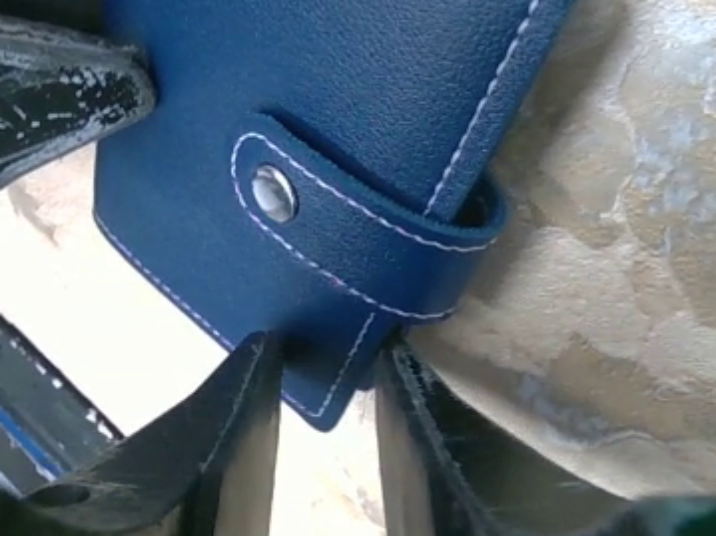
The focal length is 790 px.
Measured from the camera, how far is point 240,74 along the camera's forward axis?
0.402ft

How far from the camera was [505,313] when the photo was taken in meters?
0.135

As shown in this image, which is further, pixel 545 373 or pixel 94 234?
pixel 94 234

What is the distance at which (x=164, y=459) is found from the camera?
3.31 inches

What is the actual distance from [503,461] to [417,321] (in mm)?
43

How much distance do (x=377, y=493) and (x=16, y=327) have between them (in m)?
0.159

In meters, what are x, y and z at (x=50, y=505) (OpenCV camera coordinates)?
(-0.028, 0.021, 0.070)

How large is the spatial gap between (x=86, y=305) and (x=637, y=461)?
16.4 centimetres

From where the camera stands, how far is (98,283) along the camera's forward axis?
0.723ft

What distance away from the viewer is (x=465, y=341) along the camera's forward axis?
14.4 cm

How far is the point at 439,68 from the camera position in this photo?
0.099 m

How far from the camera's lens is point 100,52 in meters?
0.128

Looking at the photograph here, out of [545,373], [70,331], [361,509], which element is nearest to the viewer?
[545,373]

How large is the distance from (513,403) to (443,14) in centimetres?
7.6

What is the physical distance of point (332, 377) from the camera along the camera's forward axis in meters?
0.142

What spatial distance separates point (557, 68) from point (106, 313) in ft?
0.529

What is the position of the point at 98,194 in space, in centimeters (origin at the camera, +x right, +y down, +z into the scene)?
(-5.7, -1.6, 16.9)

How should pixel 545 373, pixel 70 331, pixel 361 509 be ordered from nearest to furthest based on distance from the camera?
pixel 545 373
pixel 361 509
pixel 70 331

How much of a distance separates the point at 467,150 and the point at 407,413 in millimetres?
35

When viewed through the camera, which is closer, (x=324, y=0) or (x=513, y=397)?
(x=324, y=0)

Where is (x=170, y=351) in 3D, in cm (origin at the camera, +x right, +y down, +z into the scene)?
(-5.1, 2.3, 21.4)

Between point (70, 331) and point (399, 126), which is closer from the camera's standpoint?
point (399, 126)

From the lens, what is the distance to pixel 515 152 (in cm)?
11.7
